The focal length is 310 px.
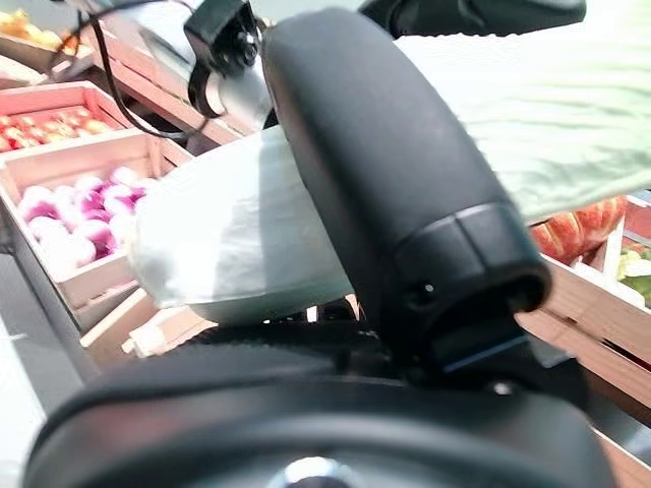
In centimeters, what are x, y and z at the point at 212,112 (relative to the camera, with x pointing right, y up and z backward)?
(-7.4, 8.4, -20.7)

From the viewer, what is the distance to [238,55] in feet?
0.595

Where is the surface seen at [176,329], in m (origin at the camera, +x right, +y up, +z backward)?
(-0.223, -0.142, -0.471)

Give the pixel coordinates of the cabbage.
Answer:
[233, 244]

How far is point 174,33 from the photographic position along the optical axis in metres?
0.195

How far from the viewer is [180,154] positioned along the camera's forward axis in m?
0.855

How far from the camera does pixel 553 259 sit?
1.295ft

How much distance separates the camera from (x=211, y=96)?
0.197 m

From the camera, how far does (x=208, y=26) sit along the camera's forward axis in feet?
0.576

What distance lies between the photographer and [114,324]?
495mm

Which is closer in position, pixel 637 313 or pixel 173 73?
pixel 173 73

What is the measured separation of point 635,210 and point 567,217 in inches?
11.83

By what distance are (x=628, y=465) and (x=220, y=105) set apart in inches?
24.31

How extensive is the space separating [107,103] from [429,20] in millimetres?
1274

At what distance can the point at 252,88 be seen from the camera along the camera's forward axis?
7.39 inches

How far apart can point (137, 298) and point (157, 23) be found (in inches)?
17.15
